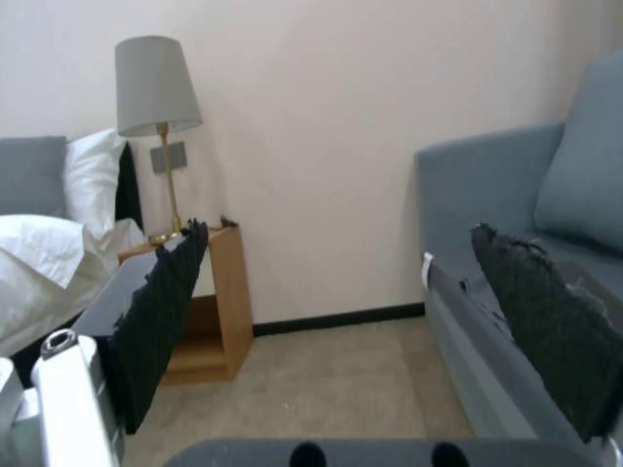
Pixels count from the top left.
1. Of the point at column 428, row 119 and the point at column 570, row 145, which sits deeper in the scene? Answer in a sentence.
My answer is the point at column 428, row 119.
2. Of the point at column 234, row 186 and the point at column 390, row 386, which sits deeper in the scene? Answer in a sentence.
My answer is the point at column 234, row 186.
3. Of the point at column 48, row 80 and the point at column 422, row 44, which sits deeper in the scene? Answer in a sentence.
My answer is the point at column 48, row 80.
